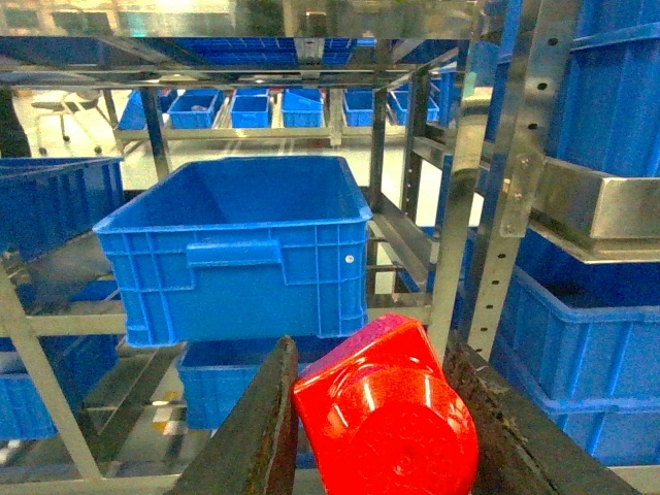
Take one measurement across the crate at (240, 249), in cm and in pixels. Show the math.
Real span ≈ 30.4 cm
Opposite edges: (107, 256), (365, 243)
Span in the image = √((365 - 107)² + (256 - 243)²) = 258 px
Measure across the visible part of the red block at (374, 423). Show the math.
Real span ≈ 2.7 cm
Opposite edges: (312, 447), (455, 393)
Span in the image = √((455 - 312)² + (447 - 393)²) = 153 px
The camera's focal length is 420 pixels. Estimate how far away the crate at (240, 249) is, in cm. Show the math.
Distance = focal length · real span / span in the image = 420 · 30.4 / 258 = 49.5 cm
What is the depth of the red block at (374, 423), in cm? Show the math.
Distance = focal length · real span / span in the image = 420 · 2.7 / 153 = 7.4 cm
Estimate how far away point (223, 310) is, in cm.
51.8
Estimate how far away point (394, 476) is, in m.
0.069
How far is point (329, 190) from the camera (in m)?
0.880
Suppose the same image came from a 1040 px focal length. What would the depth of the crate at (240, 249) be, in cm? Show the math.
Distance = focal length · real span / span in the image = 1040 · 30.4 / 258 = 122.5 cm
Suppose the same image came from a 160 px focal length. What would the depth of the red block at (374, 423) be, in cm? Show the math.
Distance = focal length · real span / span in the image = 160 · 2.7 / 153 = 2.8 cm
